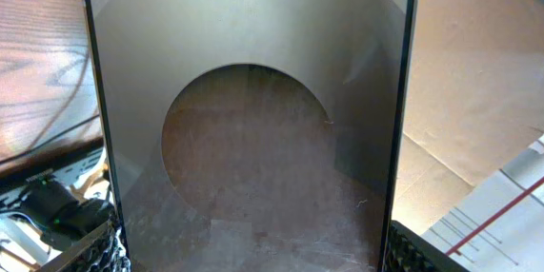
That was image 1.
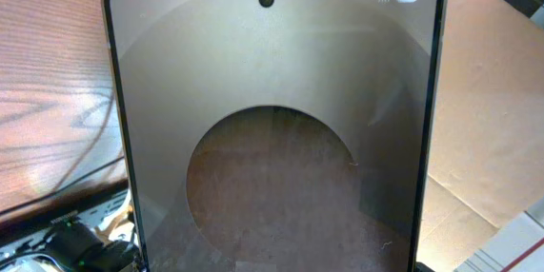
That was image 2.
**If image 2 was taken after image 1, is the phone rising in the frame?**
no

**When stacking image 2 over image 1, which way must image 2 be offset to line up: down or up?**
up

